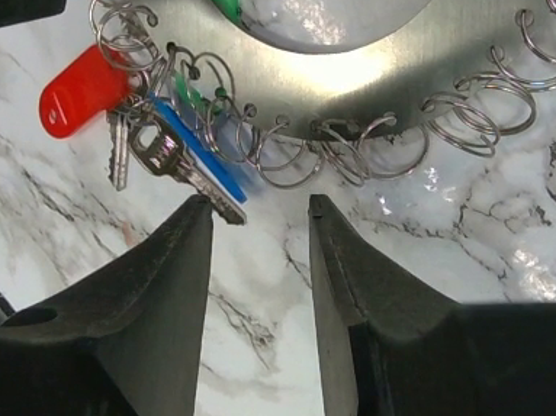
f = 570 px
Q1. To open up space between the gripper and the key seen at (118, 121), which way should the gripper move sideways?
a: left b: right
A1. b

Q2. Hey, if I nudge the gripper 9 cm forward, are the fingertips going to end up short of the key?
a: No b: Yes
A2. a

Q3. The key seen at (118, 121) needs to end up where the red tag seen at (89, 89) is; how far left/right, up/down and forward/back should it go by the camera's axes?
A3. 0.9 cm left / 1.2 cm up / 0.5 cm back

